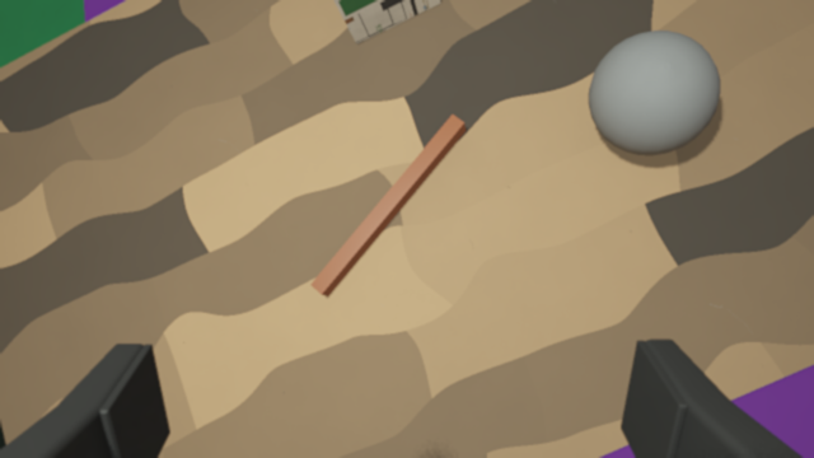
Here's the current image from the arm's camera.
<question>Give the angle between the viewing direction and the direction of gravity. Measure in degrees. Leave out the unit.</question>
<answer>15</answer>
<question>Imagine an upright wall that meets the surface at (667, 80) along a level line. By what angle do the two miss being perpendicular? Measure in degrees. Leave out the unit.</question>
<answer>11</answer>
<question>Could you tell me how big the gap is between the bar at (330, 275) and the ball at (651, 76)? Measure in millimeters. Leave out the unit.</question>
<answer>73</answer>
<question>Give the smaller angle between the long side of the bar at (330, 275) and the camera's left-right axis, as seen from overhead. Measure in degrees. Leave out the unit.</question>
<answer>50</answer>
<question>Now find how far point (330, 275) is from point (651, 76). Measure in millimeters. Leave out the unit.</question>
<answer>208</answer>
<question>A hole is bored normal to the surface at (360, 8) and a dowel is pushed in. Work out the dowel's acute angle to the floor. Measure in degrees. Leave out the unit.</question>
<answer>0</answer>
